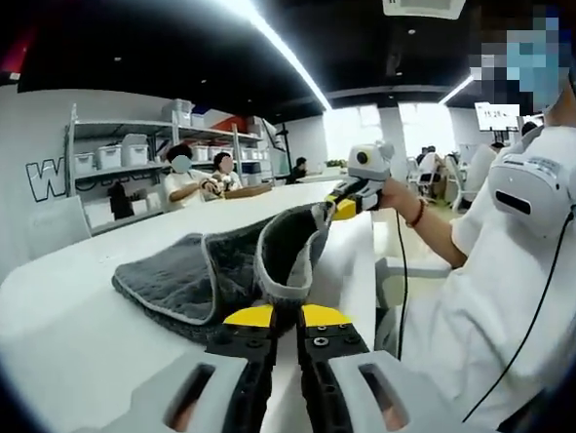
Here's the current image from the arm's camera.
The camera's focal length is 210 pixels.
Query: Taking 400 centimeters as the threshold, is pixel column 161, row 168 beyond it from the camera?
Result: no
Query: how far is pixel column 439, row 109 from pixel column 150, row 223 in real life
Reply in plain English.
Result: The vector from pixel column 150, row 223 to pixel column 439, row 109 has a length of 670 centimeters.
Query: From pixel column 161, row 168, how far is pixel column 299, row 151? Reply in plain English.
Result: The actual distance between pixel column 161, row 168 and pixel column 299, row 151 is close to 392 centimeters.
Query: What's the spatial distance between pixel column 129, row 144 and pixel column 330, row 63? Reply in plain English.
Result: The segment joining pixel column 129, row 144 and pixel column 330, row 63 has a length of 338 centimeters.
